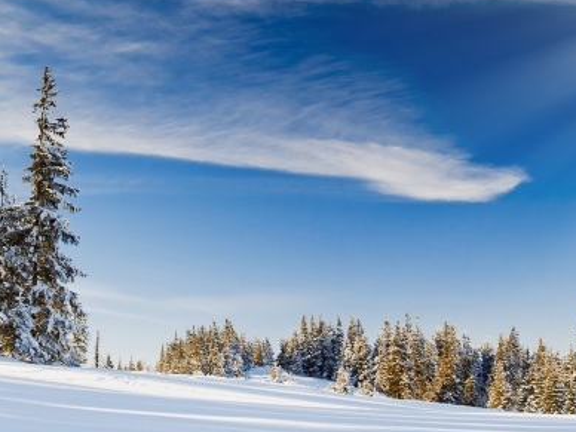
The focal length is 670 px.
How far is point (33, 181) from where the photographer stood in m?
35.6

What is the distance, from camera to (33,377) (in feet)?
64.9

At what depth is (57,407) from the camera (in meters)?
12.9

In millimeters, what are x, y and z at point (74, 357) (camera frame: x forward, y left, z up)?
(36653, 10247, -7011)

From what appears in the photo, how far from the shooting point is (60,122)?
119 feet

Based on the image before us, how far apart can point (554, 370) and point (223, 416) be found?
169 feet

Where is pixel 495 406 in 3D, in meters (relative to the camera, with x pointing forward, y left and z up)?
(74.61, -23.91, -21.57)

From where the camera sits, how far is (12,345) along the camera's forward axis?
3439 centimetres

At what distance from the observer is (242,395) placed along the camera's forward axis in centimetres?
1879

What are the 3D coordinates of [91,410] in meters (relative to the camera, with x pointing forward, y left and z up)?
(12.73, 3.28, -3.37)

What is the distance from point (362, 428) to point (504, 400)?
67176 millimetres

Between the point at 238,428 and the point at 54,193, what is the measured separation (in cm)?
2697

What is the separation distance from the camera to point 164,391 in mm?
18465

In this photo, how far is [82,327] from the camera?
36.5 metres

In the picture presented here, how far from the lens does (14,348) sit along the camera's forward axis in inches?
1352

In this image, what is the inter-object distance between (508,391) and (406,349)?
1259 centimetres
